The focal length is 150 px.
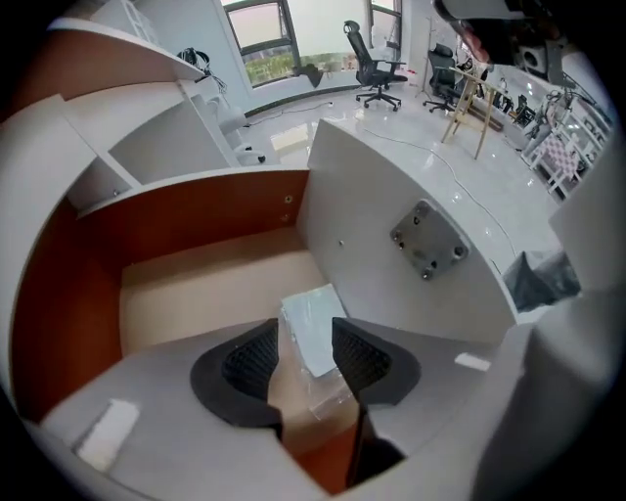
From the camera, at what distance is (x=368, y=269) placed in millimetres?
130

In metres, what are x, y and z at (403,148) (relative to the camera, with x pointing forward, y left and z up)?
(0.939, -0.757, 0.817)

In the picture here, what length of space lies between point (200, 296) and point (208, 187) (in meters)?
0.12

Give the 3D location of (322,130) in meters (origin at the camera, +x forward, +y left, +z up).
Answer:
(0.130, -0.013, 0.124)

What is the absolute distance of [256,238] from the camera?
207mm

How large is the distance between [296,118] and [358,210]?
6.665ft

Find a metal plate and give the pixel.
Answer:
(428, 239)

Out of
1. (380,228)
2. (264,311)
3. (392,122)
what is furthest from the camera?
(392,122)

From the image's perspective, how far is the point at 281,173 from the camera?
154 mm

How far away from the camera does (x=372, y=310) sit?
0.13 meters

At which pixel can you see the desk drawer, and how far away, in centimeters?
(195, 285), 15.0 centimeters

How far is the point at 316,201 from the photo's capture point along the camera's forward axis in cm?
17.4

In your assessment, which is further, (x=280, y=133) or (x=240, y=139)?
(x=280, y=133)

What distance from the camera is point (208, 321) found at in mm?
135

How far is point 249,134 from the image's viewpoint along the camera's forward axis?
4.716 feet

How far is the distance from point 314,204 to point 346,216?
5.6cm

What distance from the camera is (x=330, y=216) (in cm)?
16.0

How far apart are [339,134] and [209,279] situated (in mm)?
212

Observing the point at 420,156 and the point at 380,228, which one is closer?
the point at 380,228
